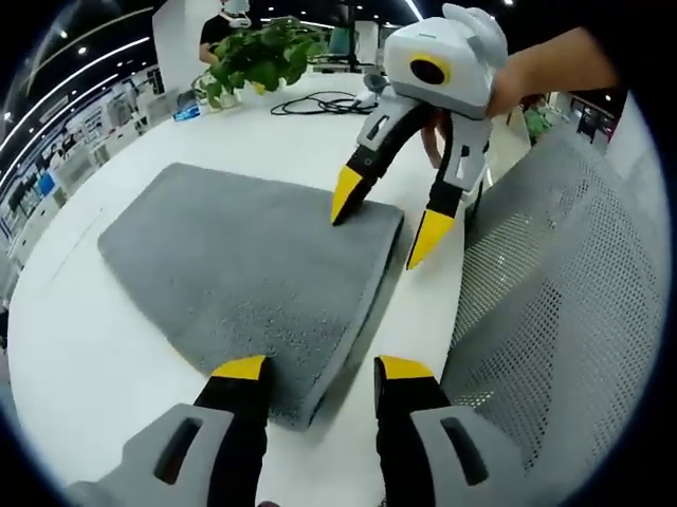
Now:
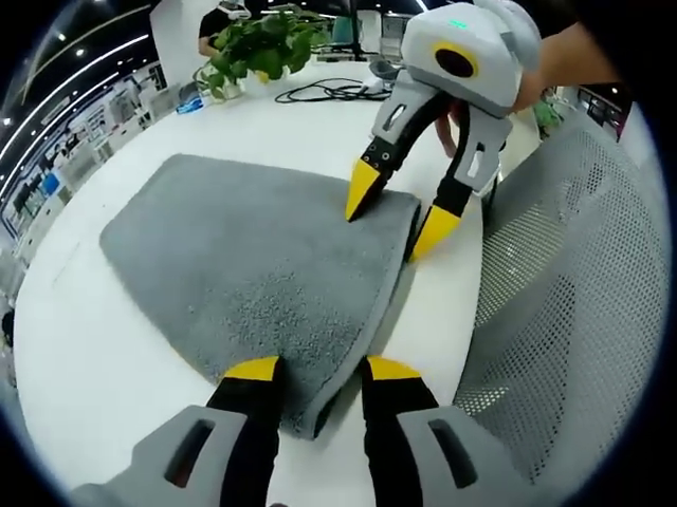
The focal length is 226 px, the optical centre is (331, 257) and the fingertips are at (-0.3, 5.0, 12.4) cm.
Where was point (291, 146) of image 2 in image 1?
[284, 159]
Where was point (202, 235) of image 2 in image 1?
[198, 241]
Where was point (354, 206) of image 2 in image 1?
[338, 210]
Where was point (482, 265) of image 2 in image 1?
[464, 272]
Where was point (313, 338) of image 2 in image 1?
[304, 335]
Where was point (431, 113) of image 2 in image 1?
[413, 124]
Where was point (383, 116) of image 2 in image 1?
[368, 126]
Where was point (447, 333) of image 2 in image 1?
[428, 336]
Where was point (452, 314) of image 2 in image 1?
[432, 318]
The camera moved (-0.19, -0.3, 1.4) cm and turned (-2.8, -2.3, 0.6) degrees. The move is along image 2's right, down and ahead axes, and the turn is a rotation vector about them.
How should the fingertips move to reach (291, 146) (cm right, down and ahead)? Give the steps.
In image 1: (284, 159)
Lens distortion: small
Corrected for the turn = (284, 159) rotated by (2.8, 2.3, -0.6) degrees = (291, 147)
Parallax in y = 147 − 146 = 1 px, too small to triangulate
Depth by eye ≈ 28.1 cm
Right of the camera ≈ -5.6 cm
Down from the camera ≈ -15.4 cm
From the fingertips = (right, down, depth) − fingertips = (-5.6, -15.4, 28.1) − (-0.3, 5.0, 12.4) = (-5.3, -20.4, 15.7) cm
If I closed now, would that point be between the fingertips? no
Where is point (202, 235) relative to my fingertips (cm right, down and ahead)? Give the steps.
In image 1: (198, 241)
Lens distortion: too large to triangulate
Depth by eye ≈ 17.4 cm
Right of the camera ≈ -11.3 cm
Down from the camera ≈ -2.0 cm
From the fingertips = (right, down, depth) − fingertips = (-11.3, -2.0, 17.4) − (-0.3, 5.0, 12.4) = (-11.0, -7.0, 5.0) cm
If I closed now, would that point be between the fingertips? no
